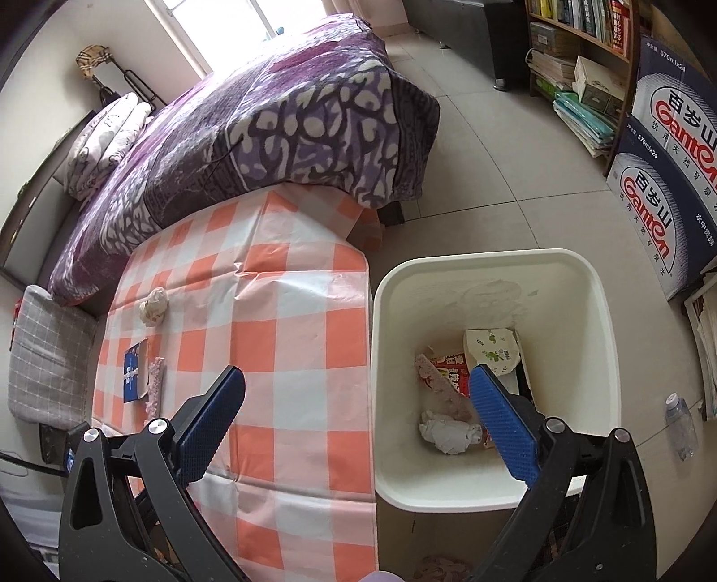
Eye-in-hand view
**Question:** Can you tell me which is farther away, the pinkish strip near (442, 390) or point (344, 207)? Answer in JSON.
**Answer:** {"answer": "point (344, 207)"}

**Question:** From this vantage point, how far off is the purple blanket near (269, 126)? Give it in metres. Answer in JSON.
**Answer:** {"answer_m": 0.363}

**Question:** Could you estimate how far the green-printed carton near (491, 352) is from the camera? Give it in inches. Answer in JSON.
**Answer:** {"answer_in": 14.6}

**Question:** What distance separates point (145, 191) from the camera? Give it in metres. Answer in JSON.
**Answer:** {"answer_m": 0.442}

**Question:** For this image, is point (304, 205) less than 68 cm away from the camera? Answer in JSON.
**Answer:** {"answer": true}

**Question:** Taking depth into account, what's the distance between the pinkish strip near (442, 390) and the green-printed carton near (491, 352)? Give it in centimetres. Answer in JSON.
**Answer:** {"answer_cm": 9.5}

